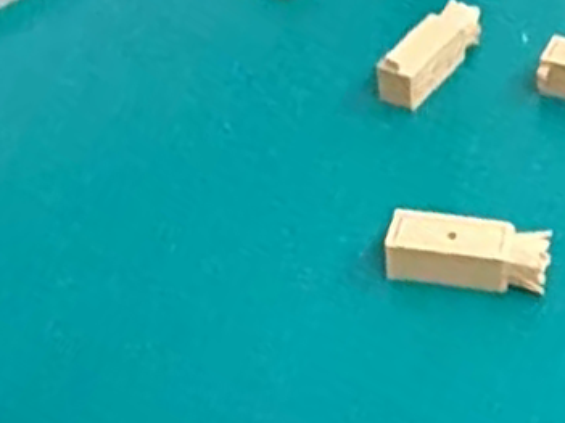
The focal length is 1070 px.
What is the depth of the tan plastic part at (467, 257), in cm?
41.0
